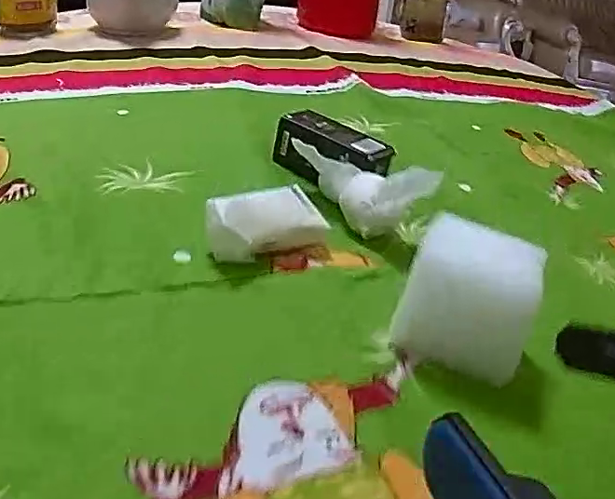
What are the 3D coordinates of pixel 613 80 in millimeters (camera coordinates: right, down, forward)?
(2415, -1271, 3854)

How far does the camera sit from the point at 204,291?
30.1cm

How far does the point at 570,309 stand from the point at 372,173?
0.169 m

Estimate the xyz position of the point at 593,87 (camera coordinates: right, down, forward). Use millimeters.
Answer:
(2146, -1167, 3744)

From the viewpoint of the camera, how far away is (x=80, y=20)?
781mm

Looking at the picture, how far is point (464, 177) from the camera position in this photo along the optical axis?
502 millimetres

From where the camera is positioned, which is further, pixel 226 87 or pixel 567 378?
pixel 226 87

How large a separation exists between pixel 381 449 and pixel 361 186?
18.7cm

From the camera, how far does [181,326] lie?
0.275 m

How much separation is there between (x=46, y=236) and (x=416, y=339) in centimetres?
21.6

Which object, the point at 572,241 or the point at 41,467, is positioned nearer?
the point at 41,467

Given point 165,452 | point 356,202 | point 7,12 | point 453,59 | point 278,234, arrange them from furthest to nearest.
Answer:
point 453,59 > point 7,12 > point 356,202 > point 278,234 > point 165,452

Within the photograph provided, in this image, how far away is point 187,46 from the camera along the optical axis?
28.10 inches

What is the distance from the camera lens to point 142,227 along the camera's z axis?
1.115 ft

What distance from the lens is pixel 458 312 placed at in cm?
26.7

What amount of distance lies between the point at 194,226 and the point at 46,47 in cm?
44.9

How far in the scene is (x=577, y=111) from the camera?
807mm

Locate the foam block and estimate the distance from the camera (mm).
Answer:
(467, 293), 263 mm
